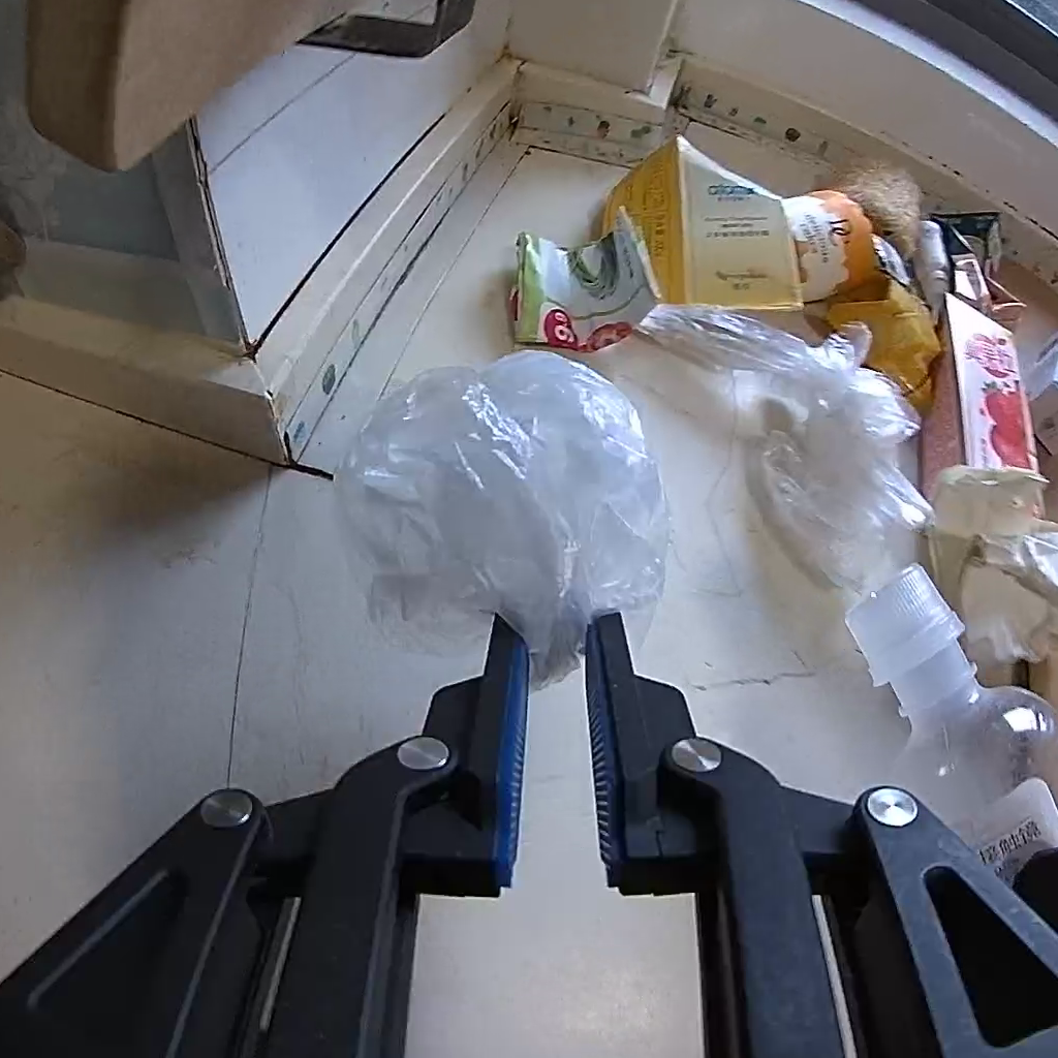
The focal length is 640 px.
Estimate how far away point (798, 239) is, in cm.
26.0
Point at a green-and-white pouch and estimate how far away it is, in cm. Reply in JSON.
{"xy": [580, 290], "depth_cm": 27.0}
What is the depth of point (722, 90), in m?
0.387
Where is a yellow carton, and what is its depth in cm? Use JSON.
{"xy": [714, 239], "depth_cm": 26.4}
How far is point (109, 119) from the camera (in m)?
0.064
